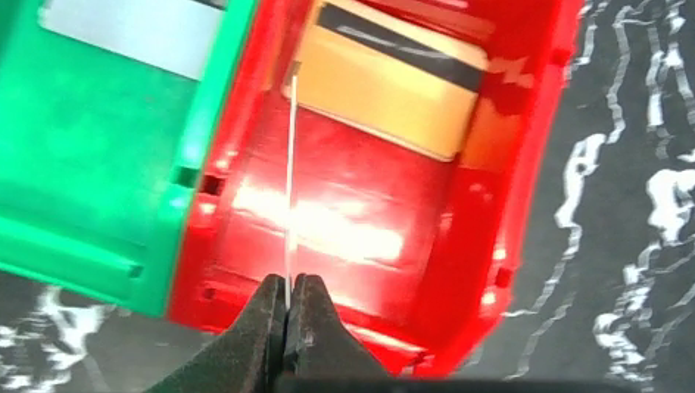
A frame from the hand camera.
Question: does the surface at (x=165, y=273) sit further than 6 inches away from the lens
Answer: Yep.

Question: Going by depth from the camera, is the surface at (x=688, y=121) the nearer one relative to the surface at (x=30, y=209)?
Answer: Nope.

Question: How far away does the surface at (x=441, y=69) sit from the point where this was shot in inches?
Answer: 12.4 inches.

Question: need distance the surface at (x=655, y=134) to the surface at (x=30, y=209)
Answer in inches.
Answer: 12.4 inches.

Question: What's the distance between the surface at (x=688, y=121) and the surface at (x=352, y=80) in inches?
Answer: 7.2 inches.

Question: The surface at (x=655, y=134) vs the surface at (x=505, y=115), which is nearer the lens?
Answer: The surface at (x=505, y=115).

Question: Give me the depth of the surface at (x=352, y=80). Answer in inches.
Answer: 12.1 inches.

